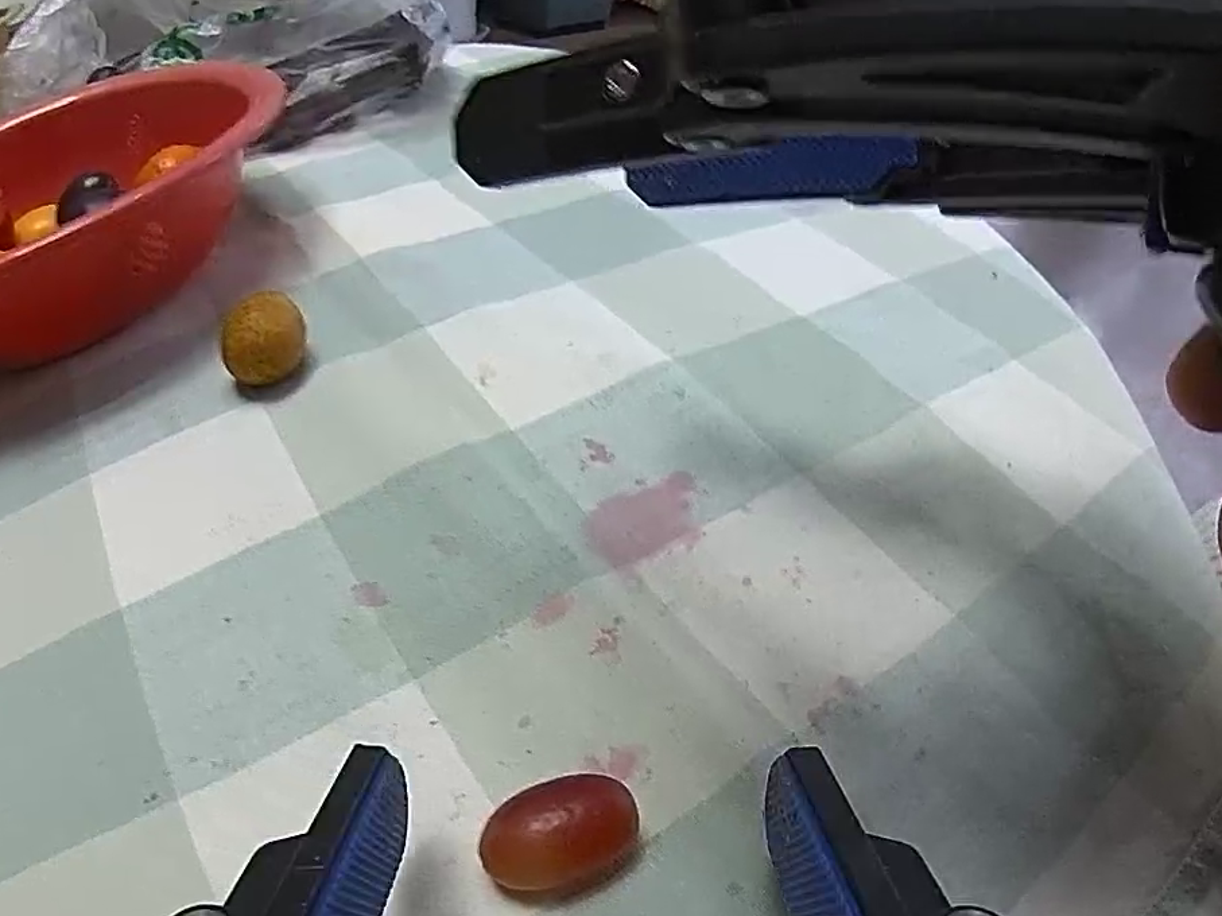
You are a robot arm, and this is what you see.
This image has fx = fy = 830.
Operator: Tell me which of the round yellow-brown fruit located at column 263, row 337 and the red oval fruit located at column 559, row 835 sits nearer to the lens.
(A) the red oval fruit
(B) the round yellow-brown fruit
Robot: (A) the red oval fruit
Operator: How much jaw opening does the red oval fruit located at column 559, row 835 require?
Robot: 2.7 centimeters.
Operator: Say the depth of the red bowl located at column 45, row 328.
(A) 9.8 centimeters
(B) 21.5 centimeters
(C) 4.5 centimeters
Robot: (B) 21.5 centimeters
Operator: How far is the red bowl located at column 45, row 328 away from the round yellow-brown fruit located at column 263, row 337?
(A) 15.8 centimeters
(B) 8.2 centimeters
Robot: (B) 8.2 centimeters
